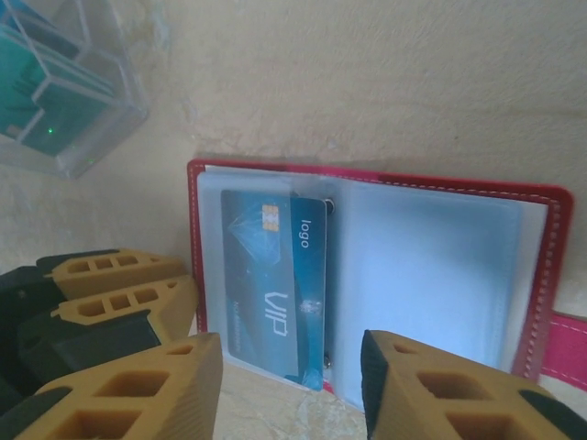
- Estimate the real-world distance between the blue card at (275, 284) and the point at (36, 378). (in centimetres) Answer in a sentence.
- In the real scene, the blue card at (275, 284) and the point at (36, 378) are separated by 10.3 cm, point to point.
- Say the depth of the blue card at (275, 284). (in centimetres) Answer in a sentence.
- The camera is separated from the blue card at (275, 284) by 16.3 cm.
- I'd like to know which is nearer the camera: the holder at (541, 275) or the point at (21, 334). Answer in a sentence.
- Between the point at (21, 334) and the holder at (541, 275), the nearer to the camera turns out to be the holder at (541, 275).
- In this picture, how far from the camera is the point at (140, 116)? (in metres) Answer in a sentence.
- The range from the camera to the point at (140, 116) is 0.207 m.
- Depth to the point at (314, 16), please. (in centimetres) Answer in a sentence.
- In camera coordinates, the point at (314, 16) has a depth of 14.0 cm.
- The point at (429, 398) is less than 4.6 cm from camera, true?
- Nope.
